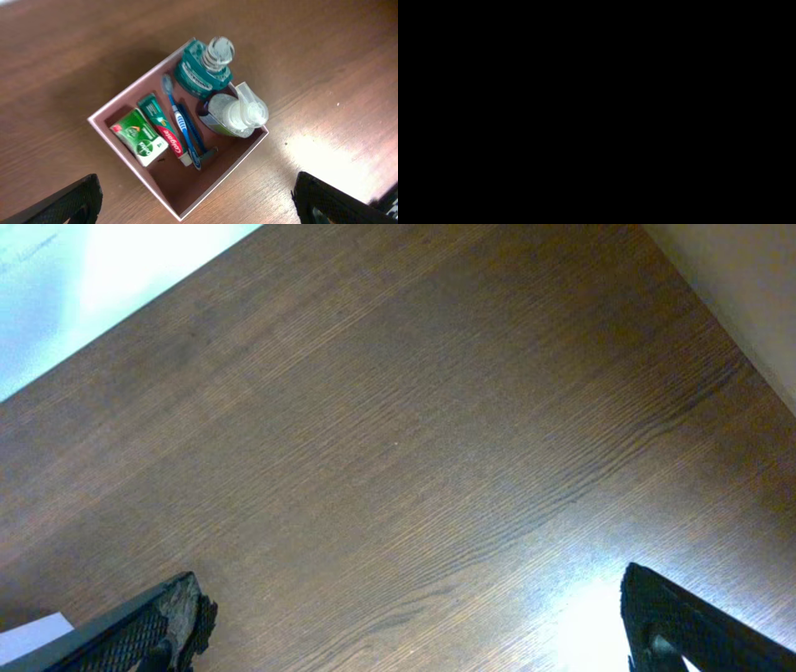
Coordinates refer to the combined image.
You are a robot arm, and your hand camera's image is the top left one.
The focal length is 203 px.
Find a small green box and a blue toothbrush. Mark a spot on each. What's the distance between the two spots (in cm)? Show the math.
Small green box: pixel (140, 137), depth ~ 33.8 cm
Blue toothbrush: pixel (183, 125), depth ~ 37.9 cm
Offset in the image plane ~ 7.2 cm
Depth offset = 37.9 - 33.8 = 4.1 cm
Total distance = sqrt(offset in the image plane**2 + depth offset**2) = sqrt(7.2**2 + 4.1**2) = 8.3 cm
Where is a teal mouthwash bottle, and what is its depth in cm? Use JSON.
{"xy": [202, 69], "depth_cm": 26.2}
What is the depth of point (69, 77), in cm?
35.1
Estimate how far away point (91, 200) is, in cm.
8.7
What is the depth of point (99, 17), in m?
0.370
